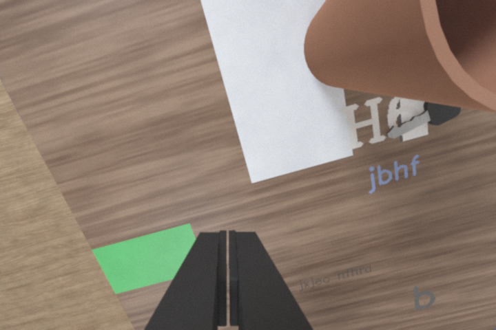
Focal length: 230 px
Do we move right or left to line up with the cup?
right
Fingertips to the key, what's the distance in centimeters? Digits only.
16.6
How far do I need to slide sideways to line up with the surface at (190, 185) in centimeters? Digits only. Count right as positive.
-2.7
